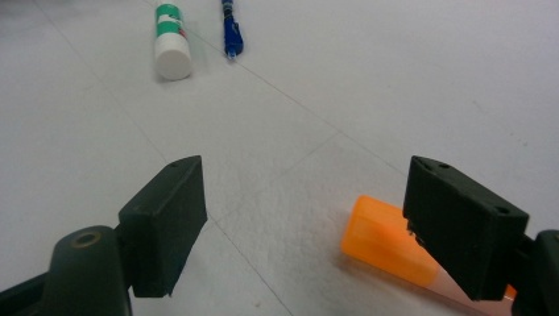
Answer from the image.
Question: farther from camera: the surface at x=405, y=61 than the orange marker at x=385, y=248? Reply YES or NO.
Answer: YES

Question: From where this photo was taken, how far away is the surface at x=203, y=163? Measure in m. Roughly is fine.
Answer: About 0.17 m from the camera.

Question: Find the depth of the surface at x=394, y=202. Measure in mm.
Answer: 147 mm, roughly.

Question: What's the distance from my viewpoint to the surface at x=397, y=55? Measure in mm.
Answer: Roughly 231 mm from the viewpoint.

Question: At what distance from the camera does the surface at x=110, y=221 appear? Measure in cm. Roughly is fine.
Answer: Its depth is about 14 cm.

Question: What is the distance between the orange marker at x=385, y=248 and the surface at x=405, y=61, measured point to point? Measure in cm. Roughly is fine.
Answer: I'd say 17 cm.

